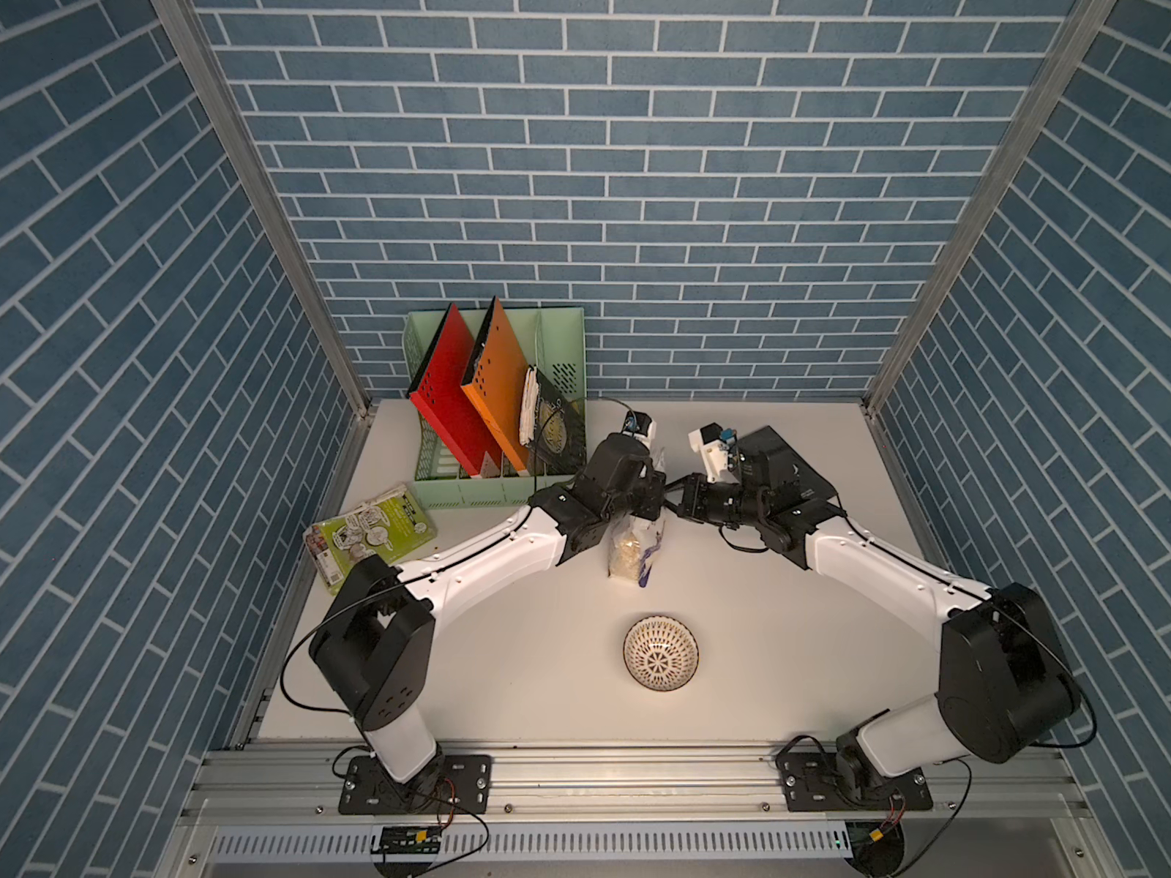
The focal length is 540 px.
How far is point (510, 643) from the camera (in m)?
0.87
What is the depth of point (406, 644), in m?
0.43
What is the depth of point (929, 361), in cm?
108.4
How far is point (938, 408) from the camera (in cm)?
105.4
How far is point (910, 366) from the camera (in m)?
1.15
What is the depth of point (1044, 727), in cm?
45.1
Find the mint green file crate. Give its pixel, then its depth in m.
(550, 340), 1.056 m
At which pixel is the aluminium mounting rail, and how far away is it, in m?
(972, 786), 0.693 m
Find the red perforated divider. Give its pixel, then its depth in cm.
(435, 385), 86.5 cm
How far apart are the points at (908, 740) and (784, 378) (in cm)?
80.5
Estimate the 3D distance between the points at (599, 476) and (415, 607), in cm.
26.3
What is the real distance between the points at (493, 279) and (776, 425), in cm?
67.7
